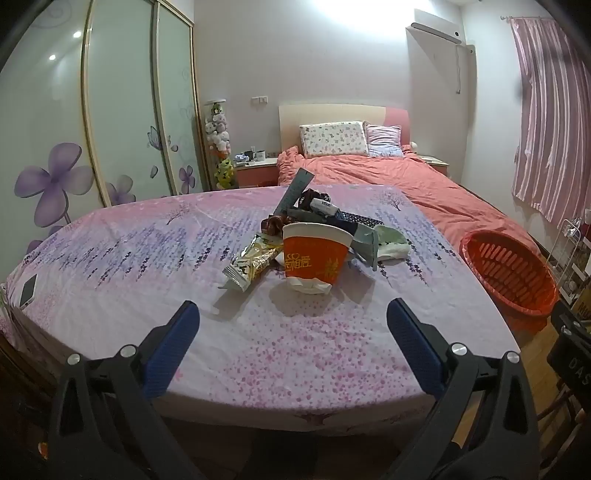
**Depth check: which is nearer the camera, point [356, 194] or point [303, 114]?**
Point [356, 194].

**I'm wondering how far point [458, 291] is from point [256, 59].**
8.4 ft.

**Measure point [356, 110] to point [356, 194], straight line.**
6.6 ft.

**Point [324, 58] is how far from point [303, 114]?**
2.3 ft.

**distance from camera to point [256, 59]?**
5.8 ft.

